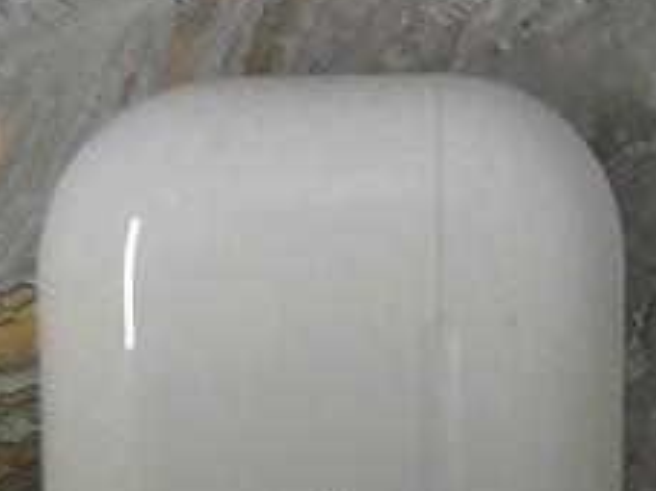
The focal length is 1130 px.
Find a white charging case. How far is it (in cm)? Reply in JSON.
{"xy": [328, 298], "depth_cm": 8.0}
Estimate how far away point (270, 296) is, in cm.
7.9
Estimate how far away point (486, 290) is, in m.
0.081
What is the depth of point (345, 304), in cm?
8.0
